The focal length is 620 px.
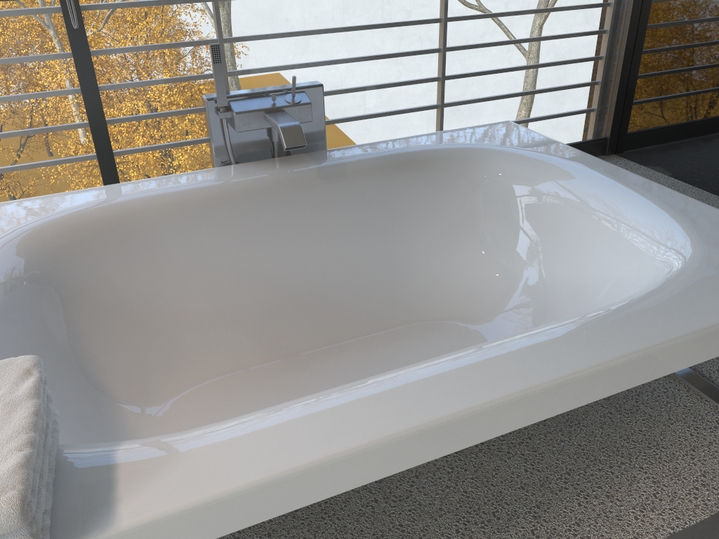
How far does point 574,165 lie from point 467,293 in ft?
1.75

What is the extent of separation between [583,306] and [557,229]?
0.28m

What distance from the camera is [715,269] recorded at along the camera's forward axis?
1.36m

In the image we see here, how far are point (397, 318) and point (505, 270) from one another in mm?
394

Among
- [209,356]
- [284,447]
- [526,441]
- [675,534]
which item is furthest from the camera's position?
[209,356]

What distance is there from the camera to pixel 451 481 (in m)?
1.51

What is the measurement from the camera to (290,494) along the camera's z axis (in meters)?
0.92

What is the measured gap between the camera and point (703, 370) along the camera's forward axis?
1.84 meters

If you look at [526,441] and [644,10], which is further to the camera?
[644,10]

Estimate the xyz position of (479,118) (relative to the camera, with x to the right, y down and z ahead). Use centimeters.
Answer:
(90, -109, 466)

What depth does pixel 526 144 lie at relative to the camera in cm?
214

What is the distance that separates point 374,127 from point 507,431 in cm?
349

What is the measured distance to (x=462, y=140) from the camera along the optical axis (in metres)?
2.20

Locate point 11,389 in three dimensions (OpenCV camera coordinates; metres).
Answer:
(-0.49, 0.18, 0.88)

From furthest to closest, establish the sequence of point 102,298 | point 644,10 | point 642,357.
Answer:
1. point 644,10
2. point 102,298
3. point 642,357

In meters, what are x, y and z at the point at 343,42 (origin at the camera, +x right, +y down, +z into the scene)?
(-0.10, -1.45, 4.09)

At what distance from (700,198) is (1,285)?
2879 mm

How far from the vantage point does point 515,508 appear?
4.71 ft

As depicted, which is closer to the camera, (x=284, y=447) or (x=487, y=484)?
(x=284, y=447)

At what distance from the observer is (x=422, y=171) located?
211cm

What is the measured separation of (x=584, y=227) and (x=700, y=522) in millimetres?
824

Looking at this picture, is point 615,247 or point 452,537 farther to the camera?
point 615,247

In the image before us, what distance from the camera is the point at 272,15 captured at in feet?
12.7
